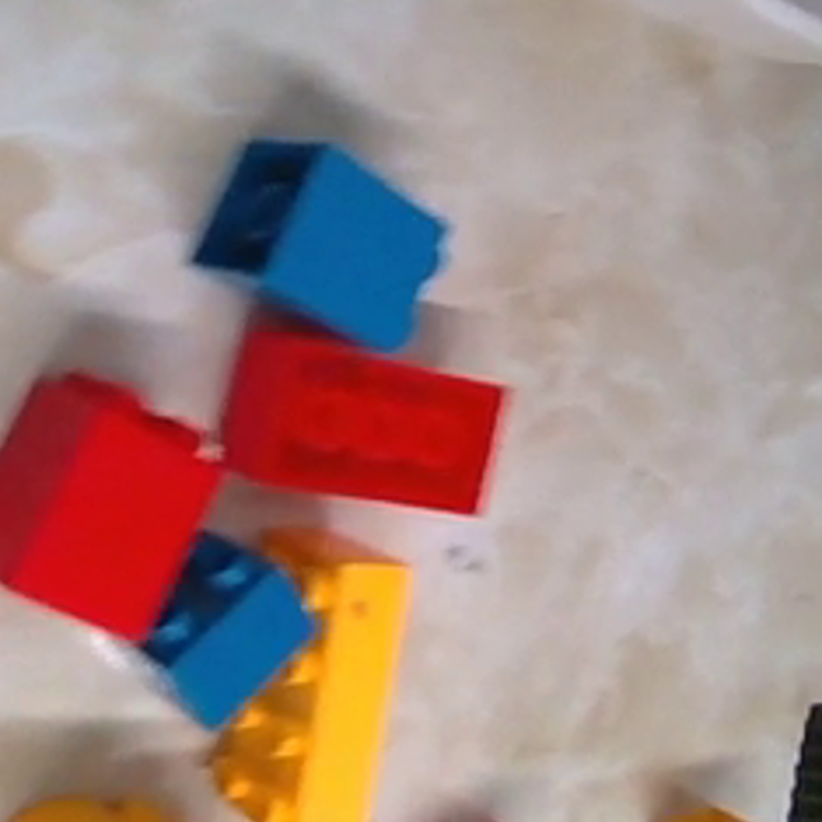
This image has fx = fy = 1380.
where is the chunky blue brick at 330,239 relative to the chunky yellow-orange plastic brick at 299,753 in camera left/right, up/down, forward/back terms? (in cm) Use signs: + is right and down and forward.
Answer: 0.7, -11.0, -1.0
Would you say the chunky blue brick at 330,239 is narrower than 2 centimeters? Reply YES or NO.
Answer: NO
